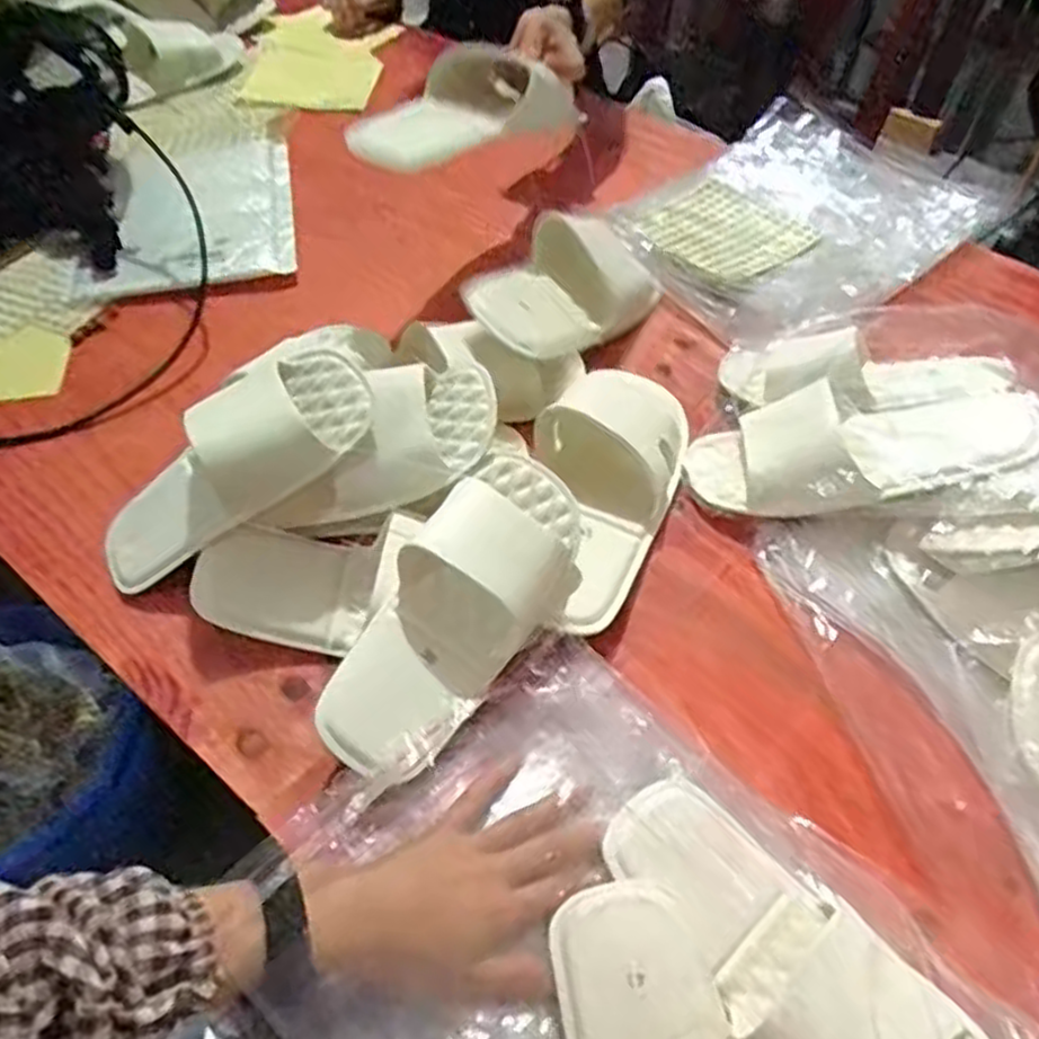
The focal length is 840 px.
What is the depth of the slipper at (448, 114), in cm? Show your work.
Opposite edges: (346, 147), (569, 85)
Physical size parallel to the image plane: about 21.5 cm
Size in the image = sqrt((569 - 346)^2 + (147 - 85)^2) = 231 px
Distance = focal length * physical size / size in the image = 840 * 21.5 / 231 = 78.2 cm
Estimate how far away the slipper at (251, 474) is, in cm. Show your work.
Opposite edges: (104, 543), (364, 370)
Physical size parallel to the image plane: about 21.9 cm
Size in the image = sqrt((364 - 104)^2 + (543 - 370)^2) = 312 px
Distance = focal length * physical size / size in the image = 840 * 21.9 / 312 = 59.0 cm
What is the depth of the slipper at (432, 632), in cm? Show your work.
Opposite edges: (563, 482), (333, 755)
Physical size parallel to the image plane: about 23.7 cm
Size in the image = sqrt((563 - 333)^2 + (755 - 482)^2) = 357 px
Distance = focal length * physical size / size in the image = 840 * 23.7 / 357 = 55.8 cm
